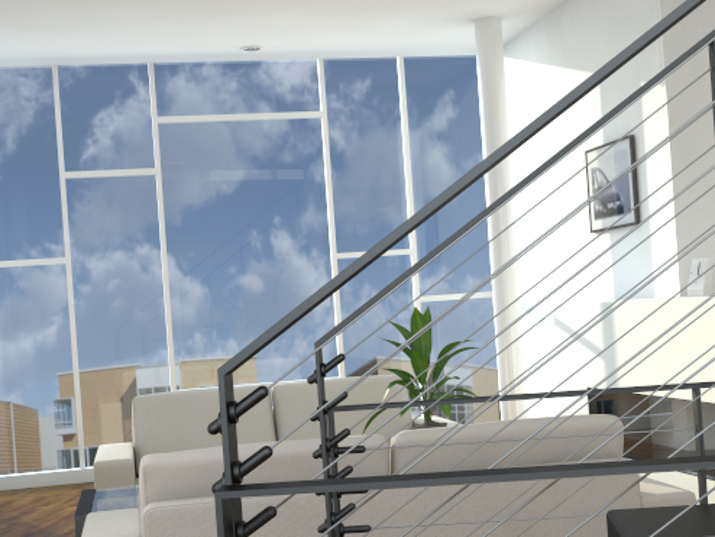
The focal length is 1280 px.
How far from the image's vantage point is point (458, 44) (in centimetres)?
760

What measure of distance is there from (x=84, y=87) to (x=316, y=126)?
1.37 metres

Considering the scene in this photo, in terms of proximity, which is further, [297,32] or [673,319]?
[297,32]

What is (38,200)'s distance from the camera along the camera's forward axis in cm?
746

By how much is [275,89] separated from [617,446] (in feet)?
15.7

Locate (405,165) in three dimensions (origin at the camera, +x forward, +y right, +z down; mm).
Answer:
(7867, 298, -627)

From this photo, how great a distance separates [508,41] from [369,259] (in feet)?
21.0

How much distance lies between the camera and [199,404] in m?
5.84

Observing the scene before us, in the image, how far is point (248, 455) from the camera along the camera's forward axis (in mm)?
3207

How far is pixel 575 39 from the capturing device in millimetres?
6600

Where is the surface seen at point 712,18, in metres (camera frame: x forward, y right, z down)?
(5.58, 1.55, -1.09)

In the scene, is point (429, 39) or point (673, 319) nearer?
point (673, 319)

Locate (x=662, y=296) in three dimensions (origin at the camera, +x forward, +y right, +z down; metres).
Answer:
(5.74, 1.37, 0.12)

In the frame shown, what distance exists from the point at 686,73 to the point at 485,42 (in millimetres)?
1579

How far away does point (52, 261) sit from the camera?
7435mm

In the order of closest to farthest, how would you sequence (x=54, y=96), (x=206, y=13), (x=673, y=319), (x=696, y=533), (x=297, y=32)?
1. (x=696, y=533)
2. (x=673, y=319)
3. (x=206, y=13)
4. (x=297, y=32)
5. (x=54, y=96)

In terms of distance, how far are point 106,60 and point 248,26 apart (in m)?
1.07

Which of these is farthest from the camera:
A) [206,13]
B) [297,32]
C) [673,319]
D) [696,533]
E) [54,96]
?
[54,96]

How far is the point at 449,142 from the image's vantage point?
7958mm

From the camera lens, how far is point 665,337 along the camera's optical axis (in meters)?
5.01

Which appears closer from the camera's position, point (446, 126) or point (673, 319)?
point (673, 319)

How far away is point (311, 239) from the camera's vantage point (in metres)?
7.76

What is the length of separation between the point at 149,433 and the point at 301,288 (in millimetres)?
2167
